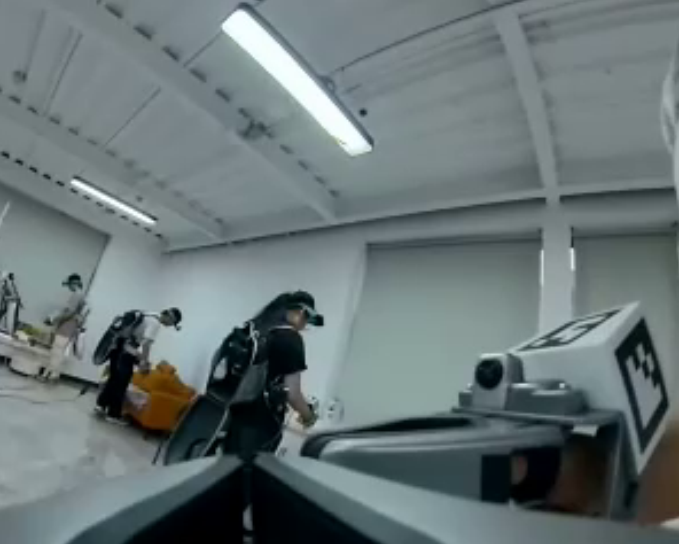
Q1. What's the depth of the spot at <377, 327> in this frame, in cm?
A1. 313.9 cm

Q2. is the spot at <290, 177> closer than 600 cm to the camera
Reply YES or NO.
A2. YES

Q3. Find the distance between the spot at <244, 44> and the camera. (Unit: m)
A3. 1.562 m

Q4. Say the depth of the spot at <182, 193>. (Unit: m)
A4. 3.947 m

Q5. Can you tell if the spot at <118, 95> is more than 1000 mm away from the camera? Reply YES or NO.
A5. YES

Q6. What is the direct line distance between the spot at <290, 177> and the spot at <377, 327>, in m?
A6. 1.519 m

